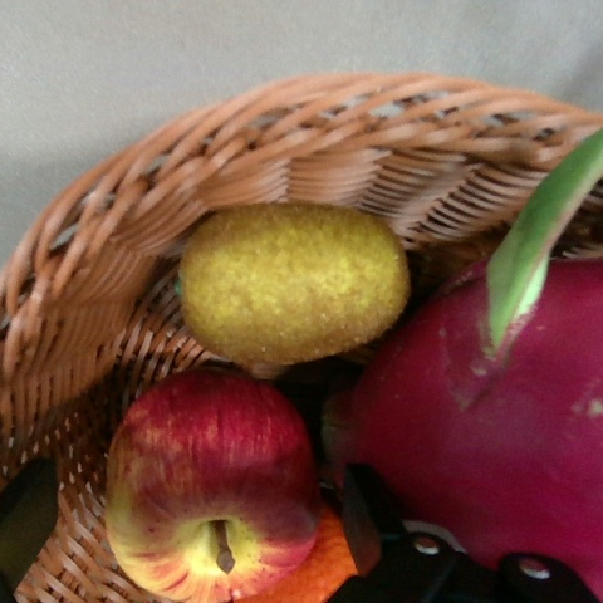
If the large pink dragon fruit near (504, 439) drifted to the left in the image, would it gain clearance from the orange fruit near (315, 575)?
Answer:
No.
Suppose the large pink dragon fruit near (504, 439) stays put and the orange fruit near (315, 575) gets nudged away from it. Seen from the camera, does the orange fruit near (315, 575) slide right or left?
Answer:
Left.
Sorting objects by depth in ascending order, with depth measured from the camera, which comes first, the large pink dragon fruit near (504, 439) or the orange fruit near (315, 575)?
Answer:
The large pink dragon fruit.
